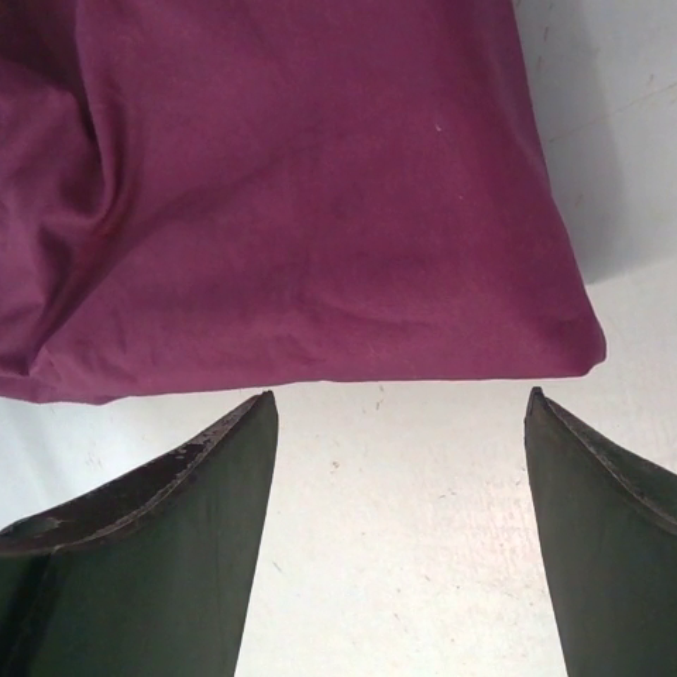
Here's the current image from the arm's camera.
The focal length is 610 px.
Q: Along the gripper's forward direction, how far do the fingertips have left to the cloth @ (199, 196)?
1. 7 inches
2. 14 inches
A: 1
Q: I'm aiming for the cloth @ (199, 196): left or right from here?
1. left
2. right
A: 1
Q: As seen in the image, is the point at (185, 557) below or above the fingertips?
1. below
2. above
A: 1
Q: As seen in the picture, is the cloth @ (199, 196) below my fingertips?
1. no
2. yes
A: 1
